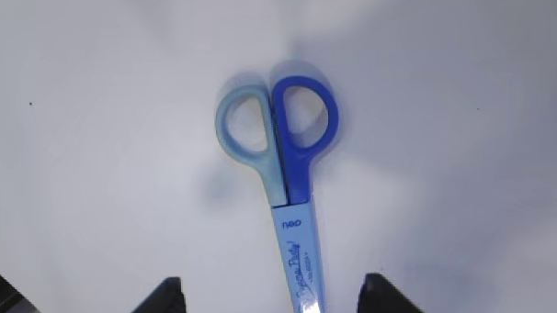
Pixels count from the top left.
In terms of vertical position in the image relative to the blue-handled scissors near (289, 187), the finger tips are further down.
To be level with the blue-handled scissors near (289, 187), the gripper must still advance 85 millimeters.
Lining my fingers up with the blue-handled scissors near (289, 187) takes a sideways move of 11 millimeters to the right.
